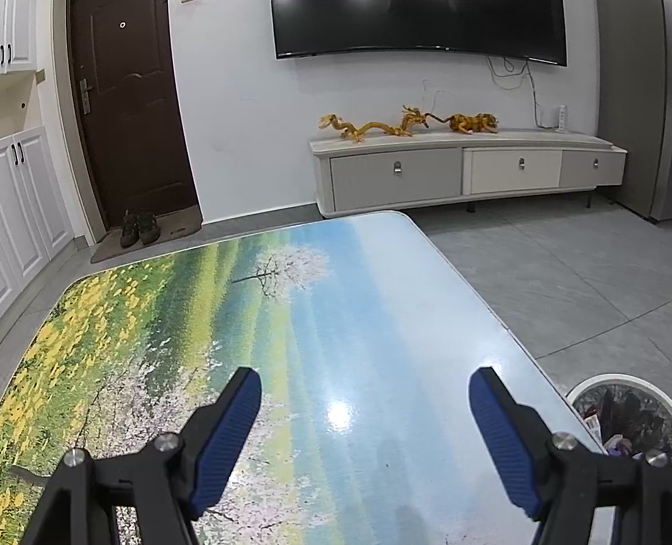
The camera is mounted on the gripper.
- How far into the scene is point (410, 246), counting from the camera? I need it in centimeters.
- roughly 43.9 centimetres
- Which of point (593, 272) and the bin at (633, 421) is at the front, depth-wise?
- the bin at (633, 421)
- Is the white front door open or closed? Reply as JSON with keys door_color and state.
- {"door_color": "dark brown, not white", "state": "closed"}
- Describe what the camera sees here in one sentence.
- Two dark gripper jaws reach over a glossy table printed with a blossom-tree landscape, in a living room with a wall-mounted TV, a low cabinet, an entrance door and a trash bin.
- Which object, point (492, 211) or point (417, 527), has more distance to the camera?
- point (492, 211)
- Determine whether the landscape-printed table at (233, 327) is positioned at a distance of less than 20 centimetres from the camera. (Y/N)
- N
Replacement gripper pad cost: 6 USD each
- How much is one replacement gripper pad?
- One replacement gripper pad costs 6 USD.
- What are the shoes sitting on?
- the mat by the door
